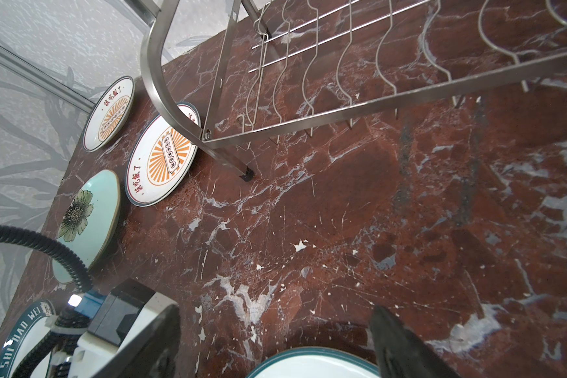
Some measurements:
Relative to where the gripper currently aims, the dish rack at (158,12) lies 99 mm to the left and 130 mm up.
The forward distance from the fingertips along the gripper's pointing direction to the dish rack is 164 mm.
